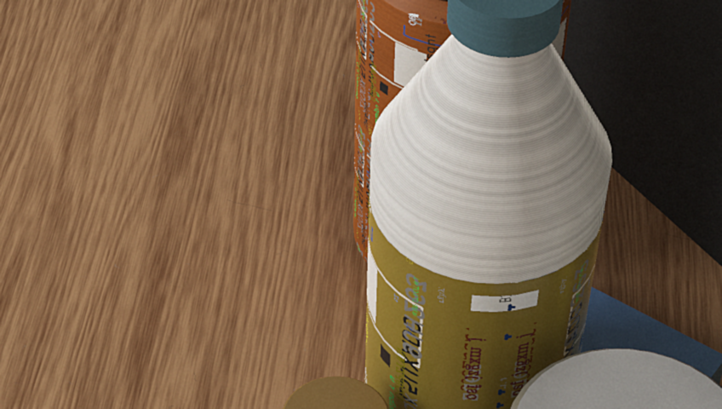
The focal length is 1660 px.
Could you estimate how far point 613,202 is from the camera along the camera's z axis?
0.651m

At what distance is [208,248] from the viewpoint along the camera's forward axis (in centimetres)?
63.1

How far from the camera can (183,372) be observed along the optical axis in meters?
0.588

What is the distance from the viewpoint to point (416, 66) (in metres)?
0.533

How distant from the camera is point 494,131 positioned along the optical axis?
1.446 ft

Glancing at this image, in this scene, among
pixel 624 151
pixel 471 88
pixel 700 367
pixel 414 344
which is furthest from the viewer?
pixel 624 151

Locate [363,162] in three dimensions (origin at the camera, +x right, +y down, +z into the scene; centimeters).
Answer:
(0.1, -1.5, 58.6)

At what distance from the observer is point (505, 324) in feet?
1.559

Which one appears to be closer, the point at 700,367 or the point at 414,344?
the point at 414,344

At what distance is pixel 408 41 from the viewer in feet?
1.732

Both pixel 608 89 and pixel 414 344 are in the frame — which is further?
pixel 608 89

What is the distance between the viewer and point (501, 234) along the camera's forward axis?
1.472ft

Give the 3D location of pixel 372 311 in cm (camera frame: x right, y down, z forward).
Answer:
(0.4, 3.3, 50.8)

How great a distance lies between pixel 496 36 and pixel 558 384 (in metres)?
0.102

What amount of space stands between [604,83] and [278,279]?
148 mm

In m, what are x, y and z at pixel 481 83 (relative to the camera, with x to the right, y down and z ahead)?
(0.032, -0.032, 0.438)

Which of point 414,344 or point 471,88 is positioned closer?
point 471,88

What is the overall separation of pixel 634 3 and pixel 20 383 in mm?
260

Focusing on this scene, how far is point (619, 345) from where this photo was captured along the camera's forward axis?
0.577 m

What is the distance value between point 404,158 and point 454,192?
0.71 inches

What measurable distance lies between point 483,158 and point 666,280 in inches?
7.91

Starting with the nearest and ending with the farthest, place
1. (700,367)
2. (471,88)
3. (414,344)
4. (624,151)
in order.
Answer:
1. (471,88)
2. (414,344)
3. (700,367)
4. (624,151)

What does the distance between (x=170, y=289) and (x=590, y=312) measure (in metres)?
0.155
